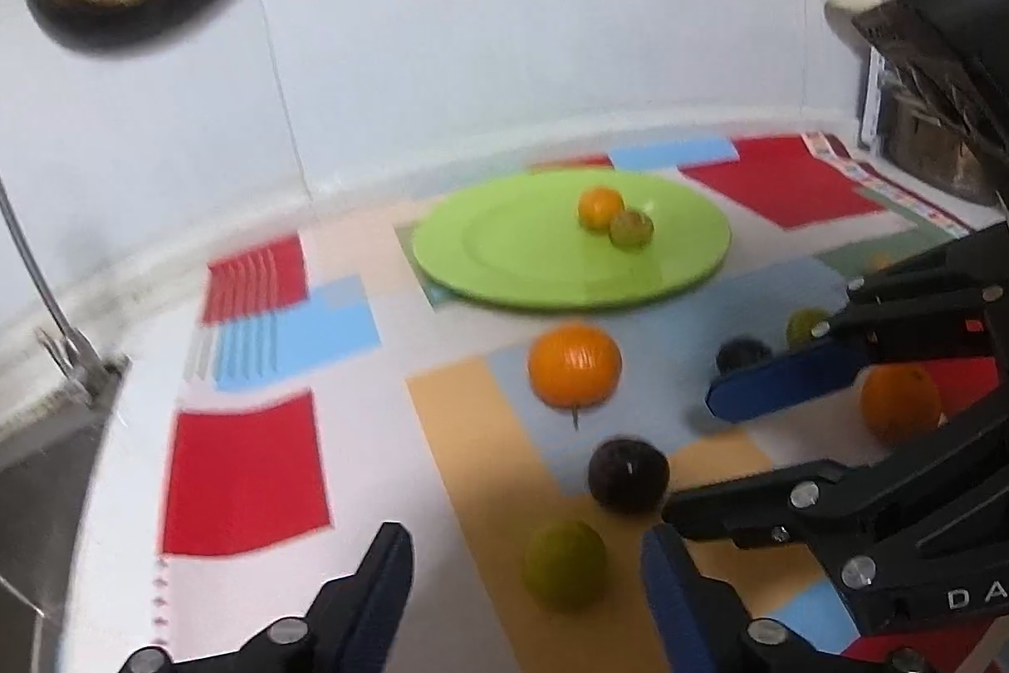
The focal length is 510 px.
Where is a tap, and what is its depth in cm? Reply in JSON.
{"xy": [91, 366], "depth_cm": 29.0}
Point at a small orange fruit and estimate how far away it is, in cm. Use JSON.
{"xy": [898, 396], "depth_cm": 17.8}
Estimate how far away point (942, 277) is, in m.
0.113
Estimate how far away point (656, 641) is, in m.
0.150
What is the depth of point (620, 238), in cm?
32.0
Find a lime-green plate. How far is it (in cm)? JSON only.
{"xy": [502, 243], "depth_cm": 34.6}
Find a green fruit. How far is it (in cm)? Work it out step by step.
Location: (566, 572)
Opposite edges: (522, 566), (608, 566)
Apparent size = 608 - 522 = 86 px
Physical size: about 2.8 cm
Depth = focal length * physical size / apparent size = 510 * 2.8 / 86 = 16.6 cm
